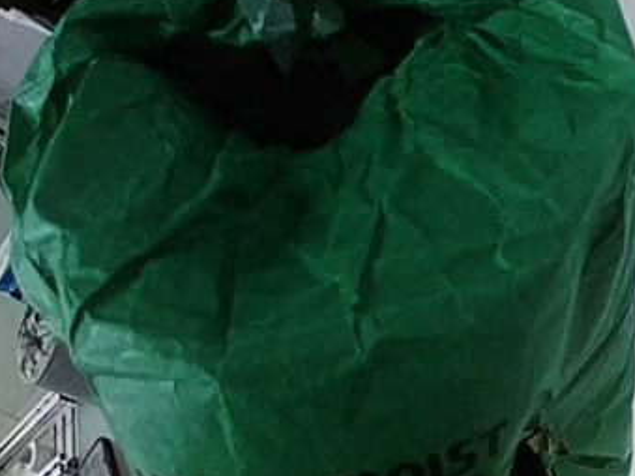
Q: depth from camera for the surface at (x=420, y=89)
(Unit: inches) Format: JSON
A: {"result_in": 2.9}
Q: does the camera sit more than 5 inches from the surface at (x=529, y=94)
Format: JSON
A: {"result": false}
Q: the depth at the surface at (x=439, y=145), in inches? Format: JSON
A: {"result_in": 2.7}
